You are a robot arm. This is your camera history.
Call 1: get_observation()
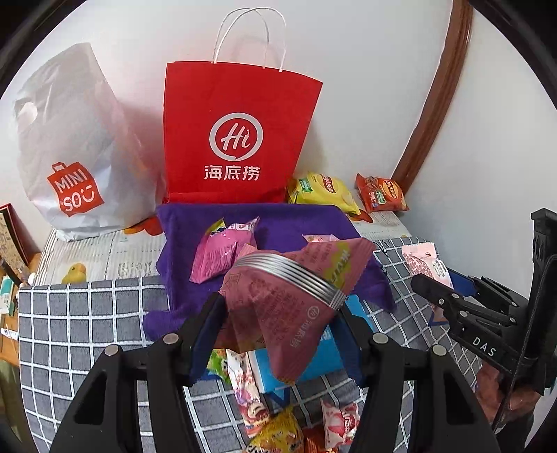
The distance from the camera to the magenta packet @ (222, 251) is 27.3 cm.
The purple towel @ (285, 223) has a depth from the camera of 41.1 cm.
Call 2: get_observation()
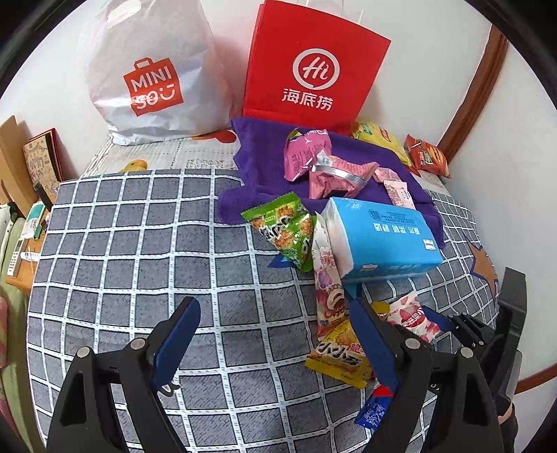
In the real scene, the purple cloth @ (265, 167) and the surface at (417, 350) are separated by 27.5 cm, point to point.
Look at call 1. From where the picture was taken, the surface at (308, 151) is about 49.4 cm away.
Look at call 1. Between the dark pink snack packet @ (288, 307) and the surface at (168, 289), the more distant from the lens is the surface at (168, 289).
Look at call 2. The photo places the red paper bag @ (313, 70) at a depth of 27.8 cm.
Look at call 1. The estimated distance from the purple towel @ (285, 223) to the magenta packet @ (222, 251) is 17.1 cm.
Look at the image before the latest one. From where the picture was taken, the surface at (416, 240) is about 49.6 cm away.
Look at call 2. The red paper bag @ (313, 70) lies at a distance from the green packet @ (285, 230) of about 29.8 cm.
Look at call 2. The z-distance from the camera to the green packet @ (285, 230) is 21.6 cm.
